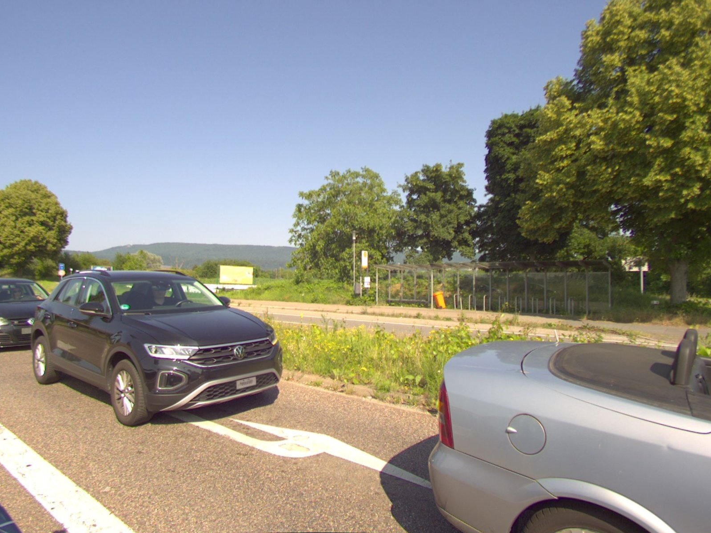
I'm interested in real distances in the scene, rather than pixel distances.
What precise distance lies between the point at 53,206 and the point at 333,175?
185 feet

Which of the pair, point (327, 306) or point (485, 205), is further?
point (485, 205)

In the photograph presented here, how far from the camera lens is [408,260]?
3327cm

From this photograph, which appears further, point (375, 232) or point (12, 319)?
point (375, 232)

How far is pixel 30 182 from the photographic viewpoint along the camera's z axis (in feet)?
227

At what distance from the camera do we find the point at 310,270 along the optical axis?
36883 millimetres

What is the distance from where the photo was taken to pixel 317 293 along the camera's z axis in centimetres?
3186

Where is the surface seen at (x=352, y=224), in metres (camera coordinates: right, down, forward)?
(-0.25, -3.00, 32.79)

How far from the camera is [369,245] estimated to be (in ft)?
111

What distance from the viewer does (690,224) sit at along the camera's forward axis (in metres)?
19.6

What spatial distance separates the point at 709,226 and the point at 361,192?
2098 centimetres

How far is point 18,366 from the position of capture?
22.9 feet

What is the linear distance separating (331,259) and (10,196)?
6004 cm

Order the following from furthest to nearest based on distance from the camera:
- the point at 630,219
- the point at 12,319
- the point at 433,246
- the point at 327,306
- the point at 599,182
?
the point at 433,246 → the point at 327,306 → the point at 630,219 → the point at 599,182 → the point at 12,319

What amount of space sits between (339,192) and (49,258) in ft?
192

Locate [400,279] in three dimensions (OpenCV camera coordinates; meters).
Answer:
(3.46, 0.94, 34.84)

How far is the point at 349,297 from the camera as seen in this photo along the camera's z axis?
2856 cm

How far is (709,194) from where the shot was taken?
1595 cm

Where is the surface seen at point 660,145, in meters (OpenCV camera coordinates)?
(10.17, -3.94, 15.67)

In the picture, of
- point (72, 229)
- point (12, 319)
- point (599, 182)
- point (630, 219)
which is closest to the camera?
point (12, 319)

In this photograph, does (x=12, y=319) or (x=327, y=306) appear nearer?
(x=12, y=319)

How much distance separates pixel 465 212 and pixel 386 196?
9.37 m

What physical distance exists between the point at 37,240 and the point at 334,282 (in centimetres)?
5559
